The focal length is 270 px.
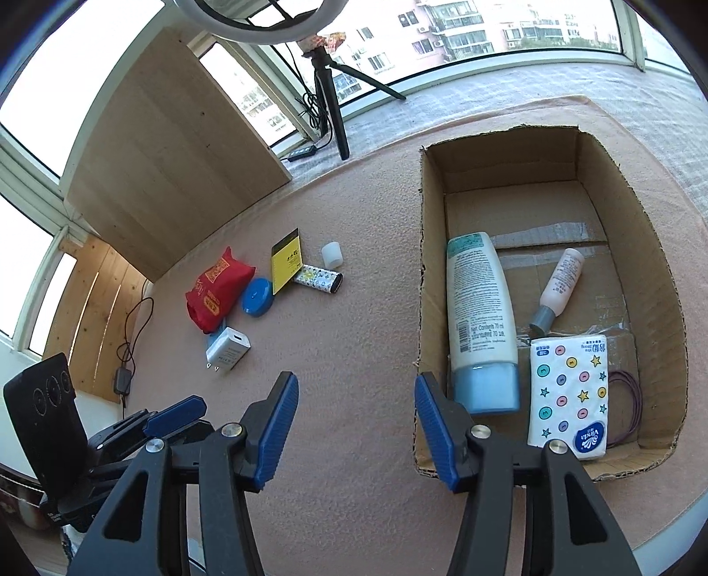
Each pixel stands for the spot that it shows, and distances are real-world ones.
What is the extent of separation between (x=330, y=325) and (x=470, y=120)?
1.107 ft

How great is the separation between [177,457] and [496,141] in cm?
29.8

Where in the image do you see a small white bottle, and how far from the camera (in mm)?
(560, 288), 153 mm

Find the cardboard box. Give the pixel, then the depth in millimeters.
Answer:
[432, 275], 178 millimeters

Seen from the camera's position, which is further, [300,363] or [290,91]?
[290,91]

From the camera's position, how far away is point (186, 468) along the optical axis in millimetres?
61

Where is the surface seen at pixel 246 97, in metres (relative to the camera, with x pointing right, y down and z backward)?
(-0.224, -0.430, -0.403)

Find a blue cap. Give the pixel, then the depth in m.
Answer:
(257, 297), 0.322 m

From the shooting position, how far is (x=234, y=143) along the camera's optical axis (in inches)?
14.77

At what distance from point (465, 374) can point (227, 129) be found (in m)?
0.488

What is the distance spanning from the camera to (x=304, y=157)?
46.7cm

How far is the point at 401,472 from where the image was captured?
0.179 m

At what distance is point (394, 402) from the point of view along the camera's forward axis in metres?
0.206

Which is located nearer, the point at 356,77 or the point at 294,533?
the point at 294,533

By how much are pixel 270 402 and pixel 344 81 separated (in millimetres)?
584

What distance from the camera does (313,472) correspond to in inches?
8.29

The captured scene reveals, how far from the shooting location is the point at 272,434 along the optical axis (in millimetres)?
79

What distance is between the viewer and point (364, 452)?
20.0cm

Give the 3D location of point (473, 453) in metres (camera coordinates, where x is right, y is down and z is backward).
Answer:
(0.035, 0.044, -0.068)

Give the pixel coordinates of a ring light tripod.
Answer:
(330,102)

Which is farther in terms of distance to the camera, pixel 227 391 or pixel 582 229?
pixel 227 391
